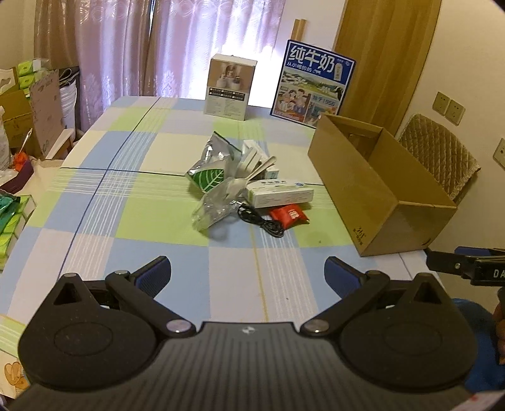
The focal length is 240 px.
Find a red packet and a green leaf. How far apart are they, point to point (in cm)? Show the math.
Red packet: at (290, 215), depth: about 39.7 cm
Green leaf: at (210, 171), depth: about 41.2 cm
Offset in the image plane: about 15.9 cm
Depth offset = 41.2 - 39.7 = 1.5 cm
Distance = sqrt(offset in the image plane^2 + depth offset^2) = sqrt(15.9^2 + 1.5^2) = 16.0 cm
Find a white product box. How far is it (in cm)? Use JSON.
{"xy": [229, 87], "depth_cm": 62.7}
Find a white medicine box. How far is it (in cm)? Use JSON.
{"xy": [281, 193], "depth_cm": 40.5}
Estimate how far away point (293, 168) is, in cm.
54.9
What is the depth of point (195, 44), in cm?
127.2
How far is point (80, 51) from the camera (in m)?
1.044
